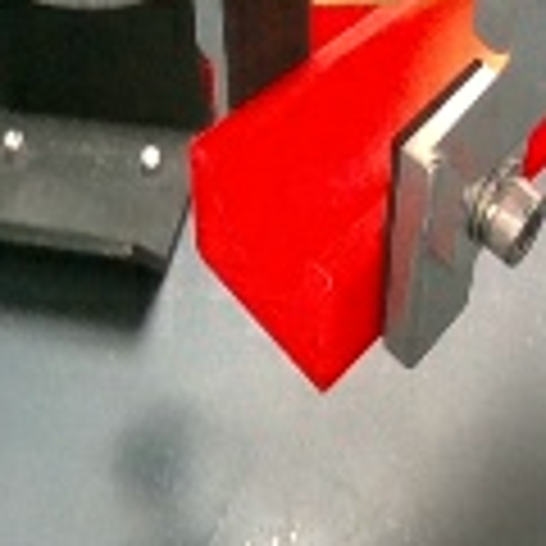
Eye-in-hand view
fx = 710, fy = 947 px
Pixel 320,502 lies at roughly 254 mm from the camera.
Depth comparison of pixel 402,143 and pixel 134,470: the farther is pixel 134,470.
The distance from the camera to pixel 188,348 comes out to 301 mm.
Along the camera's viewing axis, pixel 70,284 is 329 mm out.
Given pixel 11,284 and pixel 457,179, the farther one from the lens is pixel 11,284.
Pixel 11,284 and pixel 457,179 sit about 265 mm from each other.
